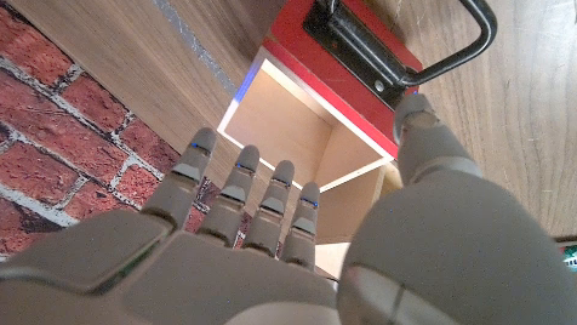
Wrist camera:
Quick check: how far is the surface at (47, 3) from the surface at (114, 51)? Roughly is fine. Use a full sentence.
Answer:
The direct distance between the surface at (47, 3) and the surface at (114, 51) works out to 0.08 m.
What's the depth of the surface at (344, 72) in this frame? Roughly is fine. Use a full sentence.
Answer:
From the lens, the surface at (344, 72) is about 0.18 m away.
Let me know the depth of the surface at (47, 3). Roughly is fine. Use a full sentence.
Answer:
The distance between the lens and the surface at (47, 3) is 0.36 m.
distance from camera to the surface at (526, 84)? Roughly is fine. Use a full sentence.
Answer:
In this image, the depth of the surface at (526, 84) is roughly 0.21 m.
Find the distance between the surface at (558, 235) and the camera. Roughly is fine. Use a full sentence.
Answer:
The distance between the lens and the surface at (558, 235) is 0.31 m.
